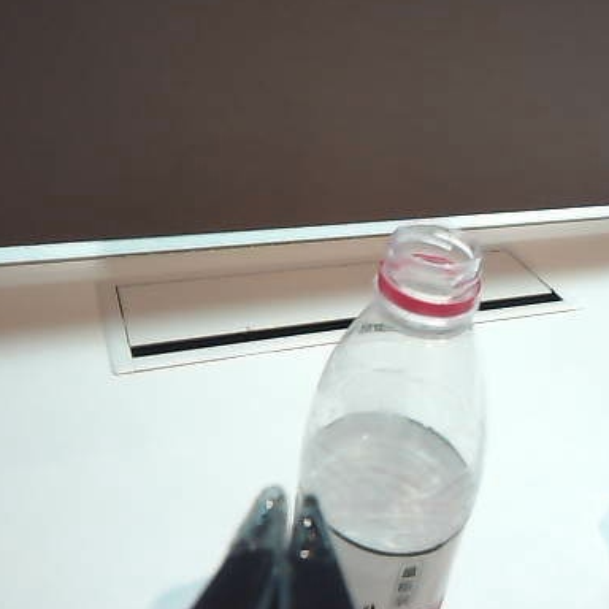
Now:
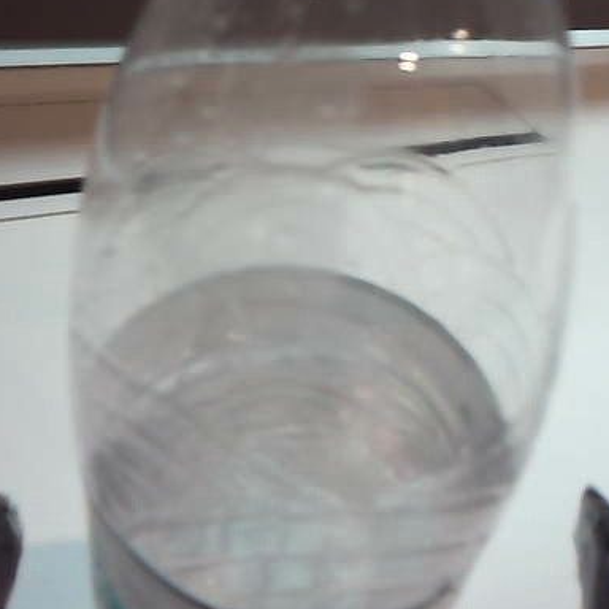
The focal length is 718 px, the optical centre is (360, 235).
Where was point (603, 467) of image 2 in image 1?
[573, 544]
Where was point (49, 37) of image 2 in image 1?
[195, 231]
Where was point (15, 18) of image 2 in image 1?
[174, 220]
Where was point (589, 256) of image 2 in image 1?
[580, 394]
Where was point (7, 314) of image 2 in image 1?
[184, 430]
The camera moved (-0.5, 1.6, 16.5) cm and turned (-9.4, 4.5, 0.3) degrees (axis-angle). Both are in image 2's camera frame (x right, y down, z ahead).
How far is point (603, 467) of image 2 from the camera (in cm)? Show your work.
In image 1: (573, 544)
Lens distortion: small
Corrected for the turn = (573, 544) rotated by (9.4, -4.5, -0.3) degrees = (504, 407)
Disparity in x = 504 - 603 = -99 px
Pixels from centre = 504 - 360 = 144 px
Depth = (focal length * move right - pixels from centre * move ahead) / disparity = (718 * (-0.5) - 144 * 16.5) / (-99) = (-359 - 2376) / (-99) = -2735 / (-99) = 27.6 cm
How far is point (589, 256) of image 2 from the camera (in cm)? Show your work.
In image 1: (580, 394)
Lens distortion: small
Corrected for the turn = (580, 394) rotated by (9.4, -4.5, -0.3) degrees = (516, 271)
Disparity in x = 516 - 589 = -73 px
Pixels from centre = 516 - 360 = 156 px
Depth = (focal length * move right - pixels from centre * move ahead) / disparity = (718 * (-0.5) - 156 * 16.5) / (-73) = (-359 - 2574) / (-73) = -2933 / (-73) = 40.2 cm
